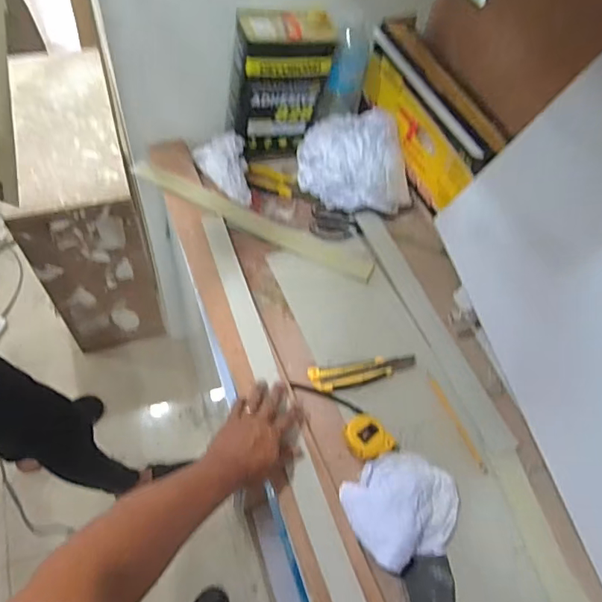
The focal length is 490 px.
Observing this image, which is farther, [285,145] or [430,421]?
[285,145]

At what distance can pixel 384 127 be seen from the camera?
96.6 centimetres

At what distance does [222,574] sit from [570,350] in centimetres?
108.0

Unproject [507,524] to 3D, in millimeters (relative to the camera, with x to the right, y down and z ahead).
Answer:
(293, 320, 706)

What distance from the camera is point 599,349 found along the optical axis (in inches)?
27.85

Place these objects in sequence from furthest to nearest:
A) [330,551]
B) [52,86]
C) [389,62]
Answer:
[52,86], [389,62], [330,551]

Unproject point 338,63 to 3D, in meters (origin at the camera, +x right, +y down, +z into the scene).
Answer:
(0.066, -0.441, 0.950)

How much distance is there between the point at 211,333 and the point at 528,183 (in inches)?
21.30

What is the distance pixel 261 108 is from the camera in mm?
922

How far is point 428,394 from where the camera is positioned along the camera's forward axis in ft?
2.617

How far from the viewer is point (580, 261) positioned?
2.319ft

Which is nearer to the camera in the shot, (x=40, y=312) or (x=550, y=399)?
(x=550, y=399)

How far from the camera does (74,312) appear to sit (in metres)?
1.423

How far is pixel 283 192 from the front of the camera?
981 millimetres

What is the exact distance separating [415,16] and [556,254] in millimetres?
561

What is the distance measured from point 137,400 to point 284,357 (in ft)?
3.383

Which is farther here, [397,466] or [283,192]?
[283,192]

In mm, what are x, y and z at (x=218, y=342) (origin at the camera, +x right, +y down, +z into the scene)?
(-141, 72, 817)

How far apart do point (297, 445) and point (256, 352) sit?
161mm

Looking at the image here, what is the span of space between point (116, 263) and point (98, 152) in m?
0.284

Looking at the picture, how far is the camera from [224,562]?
1320 millimetres

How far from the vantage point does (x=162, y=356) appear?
1648 mm

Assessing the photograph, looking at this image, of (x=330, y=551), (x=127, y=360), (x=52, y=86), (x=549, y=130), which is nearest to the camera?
(x=330, y=551)
